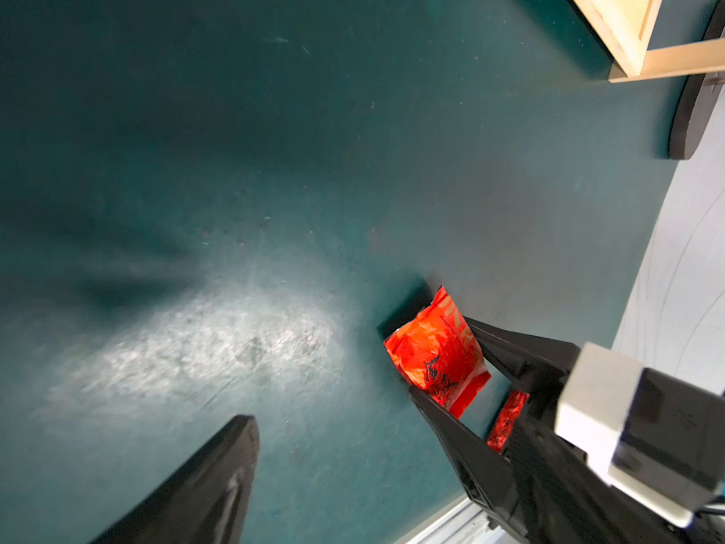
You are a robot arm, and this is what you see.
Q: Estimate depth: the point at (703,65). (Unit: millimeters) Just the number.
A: 213
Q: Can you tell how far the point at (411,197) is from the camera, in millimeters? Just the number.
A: 175
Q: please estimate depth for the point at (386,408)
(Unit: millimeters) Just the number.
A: 218
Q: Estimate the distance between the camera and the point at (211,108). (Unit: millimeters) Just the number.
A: 113
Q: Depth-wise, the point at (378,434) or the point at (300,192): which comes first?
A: point at (300,192)
